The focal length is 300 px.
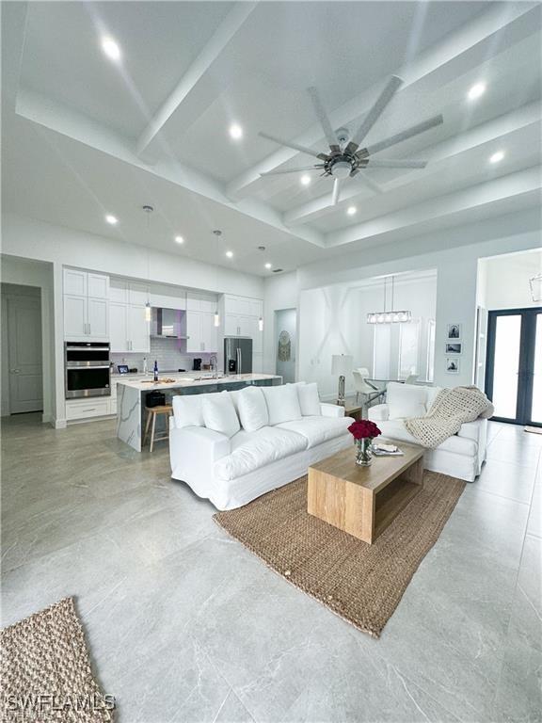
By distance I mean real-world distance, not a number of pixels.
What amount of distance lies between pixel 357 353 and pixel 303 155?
6.70 m

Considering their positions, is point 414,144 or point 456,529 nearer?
point 456,529

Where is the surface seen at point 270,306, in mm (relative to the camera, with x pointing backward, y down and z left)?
(-8062, -1491, 13)

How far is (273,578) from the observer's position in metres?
1.79

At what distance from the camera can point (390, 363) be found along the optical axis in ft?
28.0

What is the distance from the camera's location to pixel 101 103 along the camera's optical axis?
2750 mm

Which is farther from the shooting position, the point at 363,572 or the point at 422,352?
the point at 422,352

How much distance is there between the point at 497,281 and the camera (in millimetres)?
5809

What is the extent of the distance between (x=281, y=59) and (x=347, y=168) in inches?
36.4

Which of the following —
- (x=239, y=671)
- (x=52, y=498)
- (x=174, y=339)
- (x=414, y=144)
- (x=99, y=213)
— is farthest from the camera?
(x=174, y=339)

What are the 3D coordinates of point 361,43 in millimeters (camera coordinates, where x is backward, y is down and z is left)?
(-2199, -2346, -671)

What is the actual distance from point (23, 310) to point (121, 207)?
3856mm

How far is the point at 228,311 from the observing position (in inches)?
290

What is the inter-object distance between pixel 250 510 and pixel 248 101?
11.9 ft

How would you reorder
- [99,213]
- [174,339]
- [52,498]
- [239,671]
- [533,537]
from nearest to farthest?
1. [239,671]
2. [533,537]
3. [52,498]
4. [99,213]
5. [174,339]

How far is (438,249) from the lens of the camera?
16.0ft

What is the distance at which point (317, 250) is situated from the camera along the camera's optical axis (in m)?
5.91

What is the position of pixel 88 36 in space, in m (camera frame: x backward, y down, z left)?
(-2.17, -2.37, 1.33)

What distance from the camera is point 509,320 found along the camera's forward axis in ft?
18.7

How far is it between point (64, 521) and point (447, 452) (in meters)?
3.70

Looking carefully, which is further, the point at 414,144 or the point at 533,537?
the point at 414,144

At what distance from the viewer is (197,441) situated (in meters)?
2.70

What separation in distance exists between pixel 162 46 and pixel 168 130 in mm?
637
